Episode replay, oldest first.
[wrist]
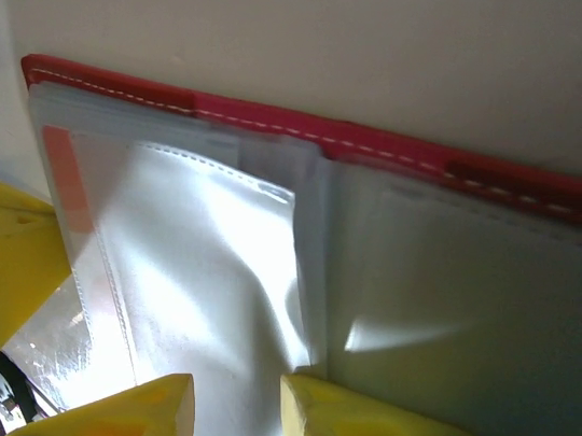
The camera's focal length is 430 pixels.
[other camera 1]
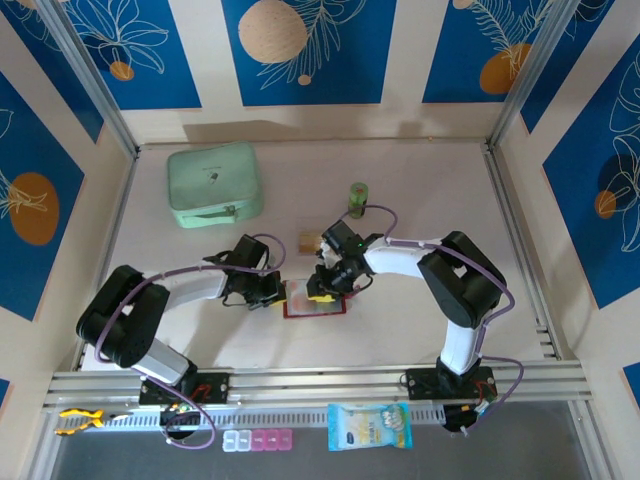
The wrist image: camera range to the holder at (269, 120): 6.9 cm
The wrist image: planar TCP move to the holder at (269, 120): right by 0.4 cm; up by 5.9 cm
